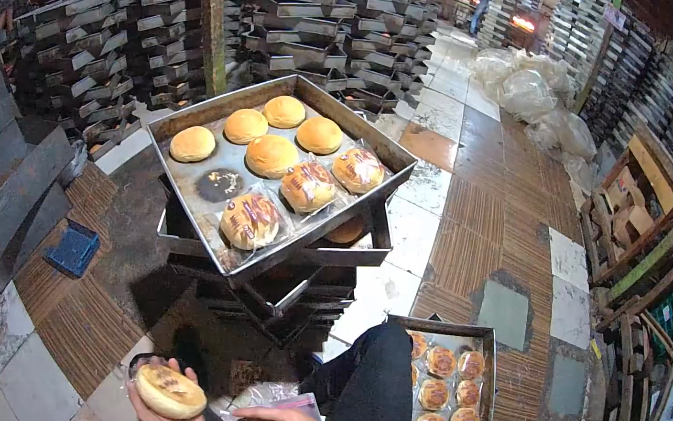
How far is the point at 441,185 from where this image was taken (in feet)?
5.15

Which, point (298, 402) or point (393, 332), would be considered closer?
point (298, 402)

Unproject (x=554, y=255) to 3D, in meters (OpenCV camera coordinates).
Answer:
(1.295, 0.293, 1.369)

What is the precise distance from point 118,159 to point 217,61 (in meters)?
0.78

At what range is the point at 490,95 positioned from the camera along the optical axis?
250.2 cm

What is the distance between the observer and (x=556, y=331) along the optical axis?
106.0cm

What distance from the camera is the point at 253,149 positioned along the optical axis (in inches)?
21.26

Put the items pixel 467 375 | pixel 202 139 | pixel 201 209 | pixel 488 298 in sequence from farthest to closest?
1. pixel 488 298
2. pixel 467 375
3. pixel 202 139
4. pixel 201 209

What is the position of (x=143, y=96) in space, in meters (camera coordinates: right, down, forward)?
(-1.359, -0.790, 1.633)

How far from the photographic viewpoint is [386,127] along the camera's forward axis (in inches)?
70.06

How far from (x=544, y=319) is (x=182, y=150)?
1.61 m

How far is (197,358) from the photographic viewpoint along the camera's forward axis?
827 millimetres

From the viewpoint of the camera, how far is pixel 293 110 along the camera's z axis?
0.64m

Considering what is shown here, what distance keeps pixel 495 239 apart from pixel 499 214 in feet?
0.66

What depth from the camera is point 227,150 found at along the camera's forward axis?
1.841 feet

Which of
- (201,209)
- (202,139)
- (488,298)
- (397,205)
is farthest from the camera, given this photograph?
(397,205)

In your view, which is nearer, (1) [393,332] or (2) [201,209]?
(2) [201,209]

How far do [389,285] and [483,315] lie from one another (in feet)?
1.48

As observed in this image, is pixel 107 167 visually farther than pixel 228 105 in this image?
Yes

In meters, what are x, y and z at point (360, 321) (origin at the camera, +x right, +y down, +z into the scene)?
(0.095, 0.416, 1.040)

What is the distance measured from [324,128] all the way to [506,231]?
132.6cm

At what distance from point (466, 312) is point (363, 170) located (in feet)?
2.99

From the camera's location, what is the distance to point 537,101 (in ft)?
6.92
